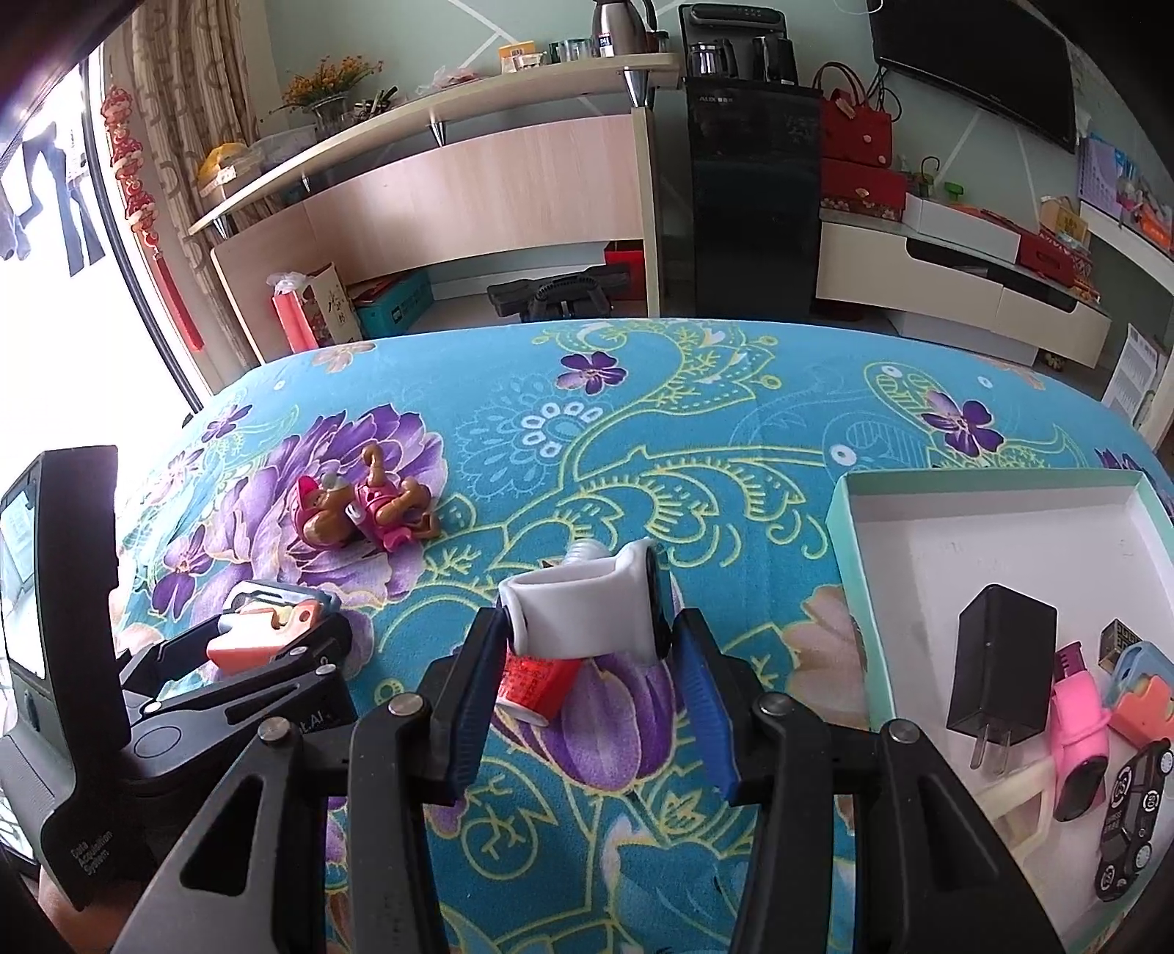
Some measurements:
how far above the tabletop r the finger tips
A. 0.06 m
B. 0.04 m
B
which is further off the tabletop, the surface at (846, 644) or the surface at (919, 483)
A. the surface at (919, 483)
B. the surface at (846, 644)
A
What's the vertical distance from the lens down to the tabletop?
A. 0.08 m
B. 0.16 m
B
